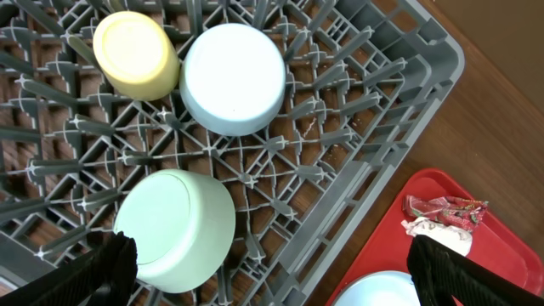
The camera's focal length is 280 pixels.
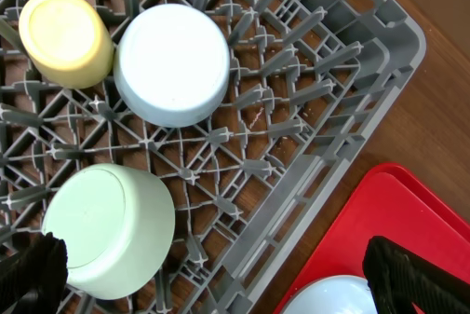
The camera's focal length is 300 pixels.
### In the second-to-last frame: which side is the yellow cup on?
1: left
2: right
1

